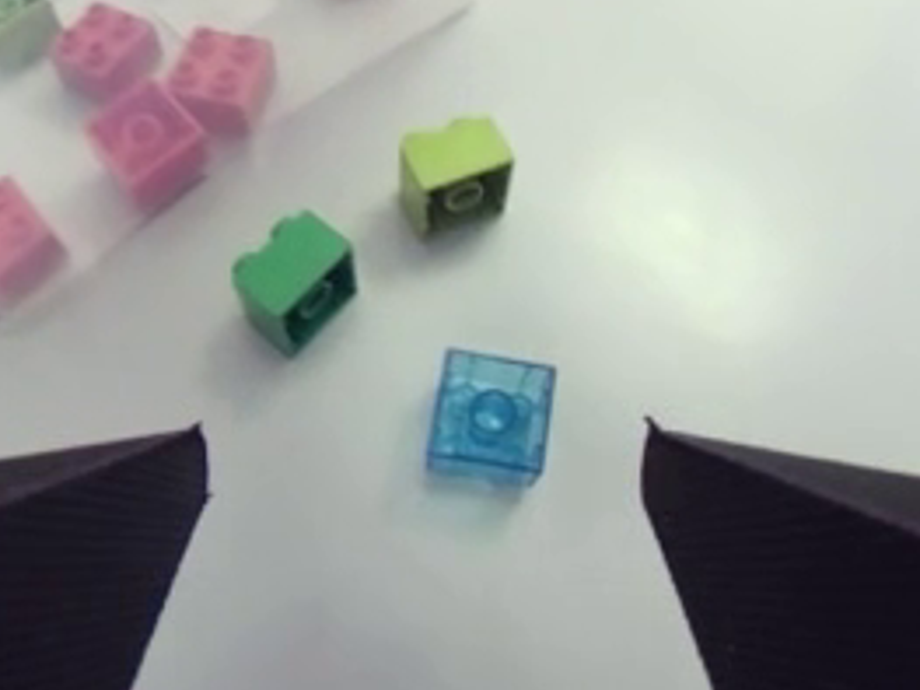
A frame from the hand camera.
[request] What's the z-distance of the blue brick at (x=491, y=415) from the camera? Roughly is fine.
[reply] About 8in from the camera.
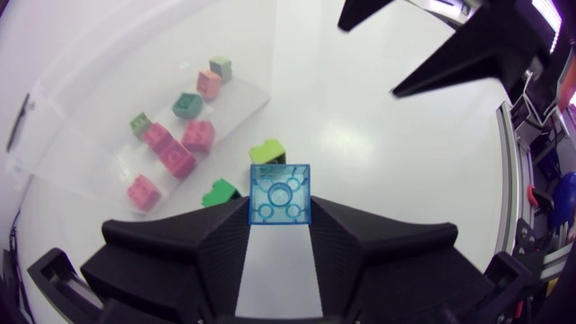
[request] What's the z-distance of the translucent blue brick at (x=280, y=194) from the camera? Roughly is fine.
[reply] About 4in from the camera.
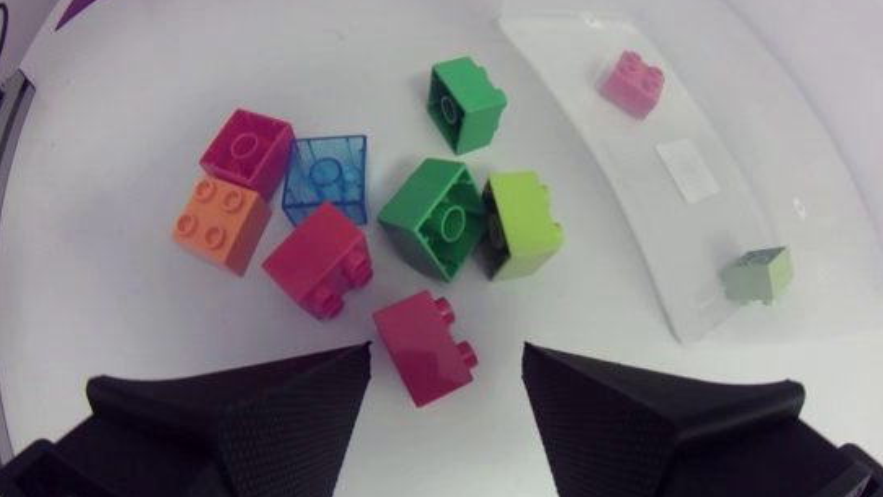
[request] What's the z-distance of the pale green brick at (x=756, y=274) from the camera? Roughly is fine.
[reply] About 6in from the camera.
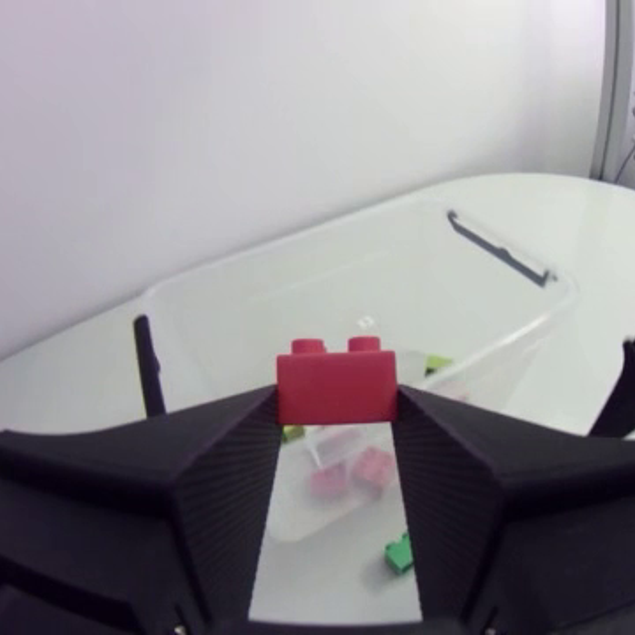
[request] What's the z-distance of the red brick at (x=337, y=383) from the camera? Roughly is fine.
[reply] About 4in from the camera.
